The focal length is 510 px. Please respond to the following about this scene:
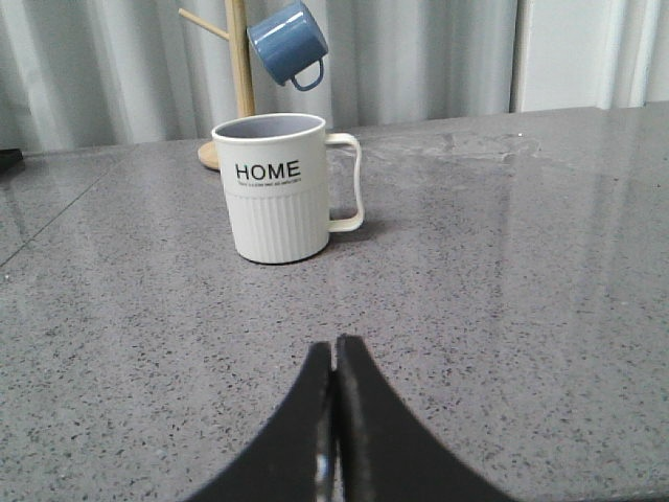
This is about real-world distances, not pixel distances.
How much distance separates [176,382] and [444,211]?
0.279m

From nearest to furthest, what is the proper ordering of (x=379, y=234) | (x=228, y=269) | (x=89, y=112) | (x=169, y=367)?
(x=169, y=367) → (x=228, y=269) → (x=379, y=234) → (x=89, y=112)

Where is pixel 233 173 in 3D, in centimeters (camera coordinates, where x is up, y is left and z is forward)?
(4.6, 6.8, 36.0)

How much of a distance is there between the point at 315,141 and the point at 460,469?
31.2cm

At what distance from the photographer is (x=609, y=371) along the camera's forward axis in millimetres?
262

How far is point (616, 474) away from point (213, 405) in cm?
18.0

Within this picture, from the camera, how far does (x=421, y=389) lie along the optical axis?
0.259 meters

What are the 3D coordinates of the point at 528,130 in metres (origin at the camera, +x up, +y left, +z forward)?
(0.144, -0.262, 0.688)

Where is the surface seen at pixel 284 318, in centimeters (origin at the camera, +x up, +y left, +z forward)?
(-5.0, 2.9, 32.2)

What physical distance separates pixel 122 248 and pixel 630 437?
1.228 ft

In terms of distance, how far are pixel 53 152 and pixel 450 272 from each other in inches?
24.41

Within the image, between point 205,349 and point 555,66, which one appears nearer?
point 205,349

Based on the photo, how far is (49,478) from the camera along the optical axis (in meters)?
0.224

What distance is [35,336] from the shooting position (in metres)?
0.321

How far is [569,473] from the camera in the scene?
21.1 centimetres

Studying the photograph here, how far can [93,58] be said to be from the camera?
73.0 cm

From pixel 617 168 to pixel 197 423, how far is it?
485 mm

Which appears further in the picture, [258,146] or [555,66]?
[555,66]

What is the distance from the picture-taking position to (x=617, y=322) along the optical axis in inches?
11.75

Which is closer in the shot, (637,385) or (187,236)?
(637,385)

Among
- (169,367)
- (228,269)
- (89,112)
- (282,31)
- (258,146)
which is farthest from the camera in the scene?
(89,112)

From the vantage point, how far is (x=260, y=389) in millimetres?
265

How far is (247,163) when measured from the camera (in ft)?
1.155
